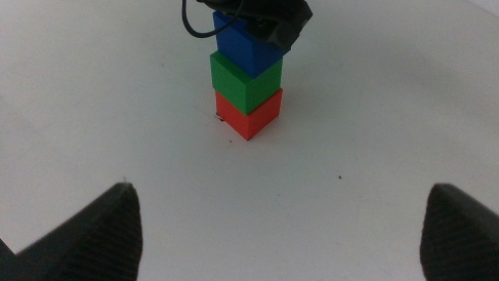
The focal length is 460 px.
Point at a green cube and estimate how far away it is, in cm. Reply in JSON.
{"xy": [246, 90], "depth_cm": 42.7}
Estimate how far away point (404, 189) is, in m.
0.479
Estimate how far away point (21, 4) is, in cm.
58.9
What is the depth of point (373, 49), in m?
0.583
